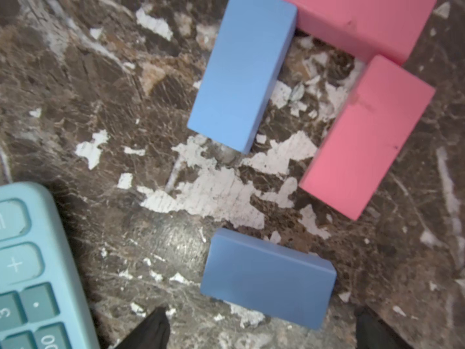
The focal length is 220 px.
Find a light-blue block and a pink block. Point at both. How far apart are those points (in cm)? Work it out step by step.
Light-blue block: pixel (257, 27), depth ≈ 9.2 cm
Pink block: pixel (390, 98), depth ≈ 9.1 cm
Difference across the image ≈ 6.2 cm
Depth difference = 9.2 − 9.1 = 0.1 cm
Straight-line distance = √(difference across the image² + depth difference²) = √(6.2² + 0.1²) = 6.2 cm
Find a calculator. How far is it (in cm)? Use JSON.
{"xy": [23, 335], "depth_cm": 11.8}
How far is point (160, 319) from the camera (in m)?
0.089
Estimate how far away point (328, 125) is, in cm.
10.8
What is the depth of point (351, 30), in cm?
9.0
